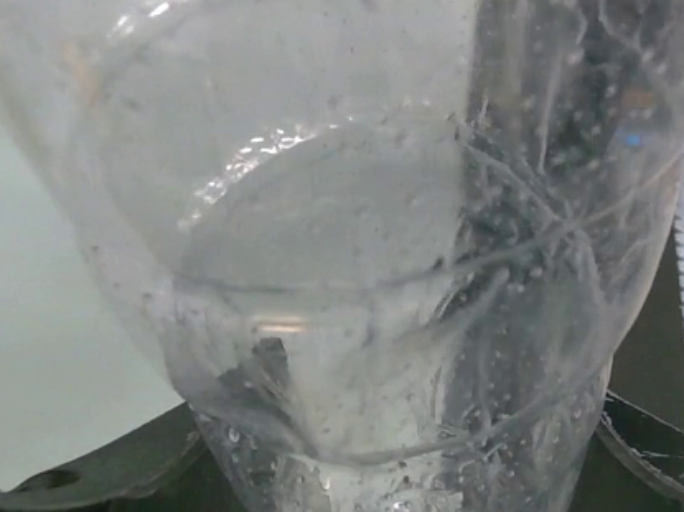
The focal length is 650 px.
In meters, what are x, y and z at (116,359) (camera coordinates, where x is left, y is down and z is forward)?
(0.130, 0.061, 0.391)

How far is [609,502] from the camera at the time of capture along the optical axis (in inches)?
3.38

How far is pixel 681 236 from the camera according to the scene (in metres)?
0.417

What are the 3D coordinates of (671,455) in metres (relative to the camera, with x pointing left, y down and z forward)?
(-0.044, 0.026, 0.079)

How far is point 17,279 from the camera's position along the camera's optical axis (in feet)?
1.368

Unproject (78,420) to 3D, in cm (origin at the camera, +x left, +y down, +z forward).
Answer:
(14.7, 9.3, 37.6)

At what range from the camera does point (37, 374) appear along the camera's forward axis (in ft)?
1.276

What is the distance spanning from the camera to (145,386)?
1.260 ft

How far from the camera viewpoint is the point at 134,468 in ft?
0.275

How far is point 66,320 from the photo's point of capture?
404mm

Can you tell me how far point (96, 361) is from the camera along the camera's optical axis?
39.2cm

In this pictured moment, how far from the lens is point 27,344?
39.7cm
